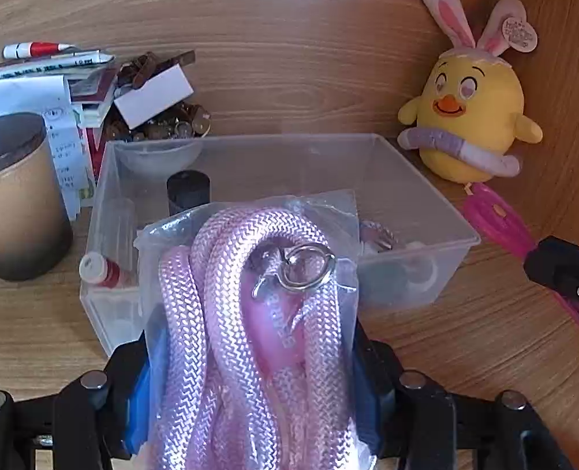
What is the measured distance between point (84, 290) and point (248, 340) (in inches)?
3.77

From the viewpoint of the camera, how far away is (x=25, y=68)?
21.0cm

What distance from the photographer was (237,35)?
1.153ft

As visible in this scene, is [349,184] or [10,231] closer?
[10,231]

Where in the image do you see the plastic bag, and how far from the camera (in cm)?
(255,369), 9.9 cm

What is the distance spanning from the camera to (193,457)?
7.8cm

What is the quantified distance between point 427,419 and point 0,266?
0.292 metres

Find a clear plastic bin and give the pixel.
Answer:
[440, 219]

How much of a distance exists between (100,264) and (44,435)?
9.9cm

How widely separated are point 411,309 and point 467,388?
81 mm

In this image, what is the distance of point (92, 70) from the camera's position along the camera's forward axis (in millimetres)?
223

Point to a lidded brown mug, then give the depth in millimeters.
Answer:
[7,202], 182 millimeters

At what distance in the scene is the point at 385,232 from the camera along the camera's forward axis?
33.3 cm

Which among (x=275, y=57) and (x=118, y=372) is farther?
(x=275, y=57)

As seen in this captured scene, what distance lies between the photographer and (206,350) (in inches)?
3.91

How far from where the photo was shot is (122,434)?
64 mm

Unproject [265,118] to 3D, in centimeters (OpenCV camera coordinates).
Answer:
(-2.9, -14.7, 43.0)

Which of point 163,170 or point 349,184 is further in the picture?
point 349,184

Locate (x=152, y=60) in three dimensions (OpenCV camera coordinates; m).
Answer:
(-0.127, -0.165, 0.288)

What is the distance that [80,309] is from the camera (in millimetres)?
223

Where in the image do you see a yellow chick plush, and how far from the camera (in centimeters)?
[474,121], 36.0 centimeters
